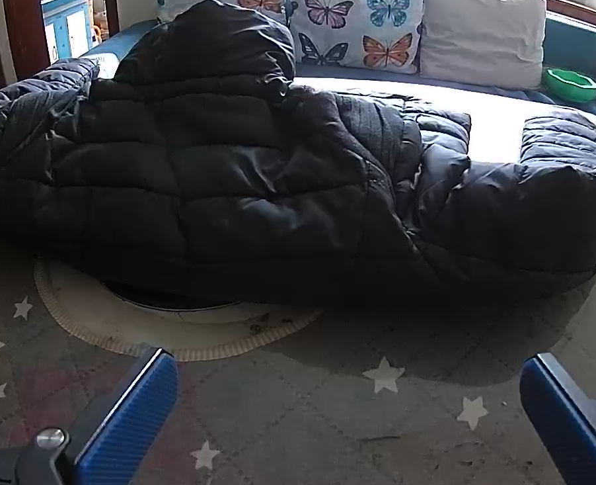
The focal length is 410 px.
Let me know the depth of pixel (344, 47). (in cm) I'd say 198.9 centimetres.
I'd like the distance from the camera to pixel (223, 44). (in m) Looks like 0.284 metres.
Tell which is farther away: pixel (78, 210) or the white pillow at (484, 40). The white pillow at (484, 40) is deeper.
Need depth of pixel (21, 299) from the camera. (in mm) Roughly 281 millimetres.
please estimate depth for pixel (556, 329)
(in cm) About 24.9 centimetres.
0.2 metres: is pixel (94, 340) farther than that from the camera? yes
